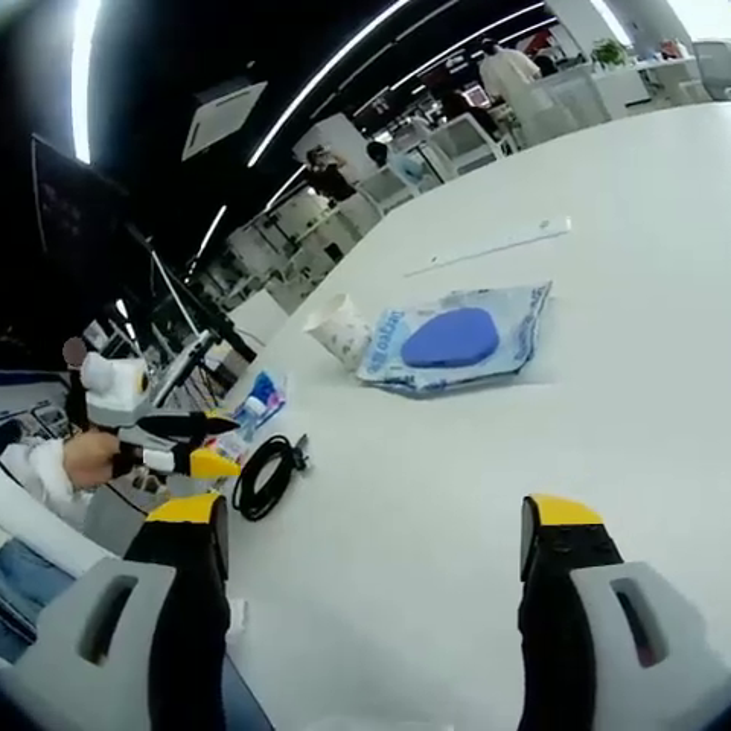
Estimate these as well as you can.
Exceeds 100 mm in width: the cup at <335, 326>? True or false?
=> False
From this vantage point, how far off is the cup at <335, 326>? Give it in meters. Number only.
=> 0.374
